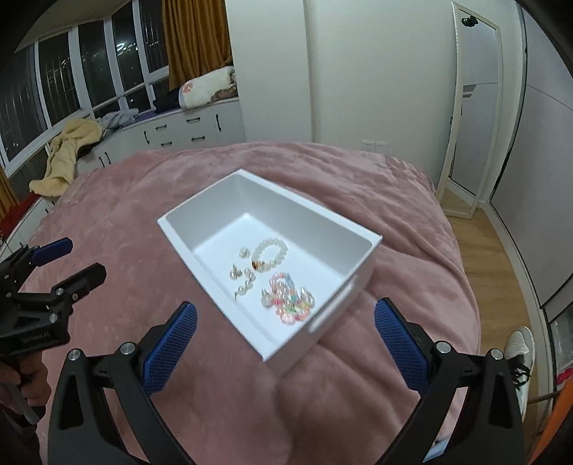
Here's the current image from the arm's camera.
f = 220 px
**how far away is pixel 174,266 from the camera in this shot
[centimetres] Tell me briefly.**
Around 36.5 centimetres.

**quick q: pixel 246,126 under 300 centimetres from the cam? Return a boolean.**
true

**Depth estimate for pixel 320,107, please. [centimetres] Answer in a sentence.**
That's 103.9 centimetres.

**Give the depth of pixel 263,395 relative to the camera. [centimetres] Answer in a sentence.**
It's 21.1 centimetres away.

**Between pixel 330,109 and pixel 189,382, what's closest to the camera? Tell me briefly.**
Pixel 189,382, it seems.

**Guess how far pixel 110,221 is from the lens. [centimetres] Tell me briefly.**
Somewhere near 45.6 centimetres.

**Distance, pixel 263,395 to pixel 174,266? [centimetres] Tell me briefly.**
Around 27.2 centimetres.

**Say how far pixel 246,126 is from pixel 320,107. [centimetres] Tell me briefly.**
About 42.2 centimetres apart.

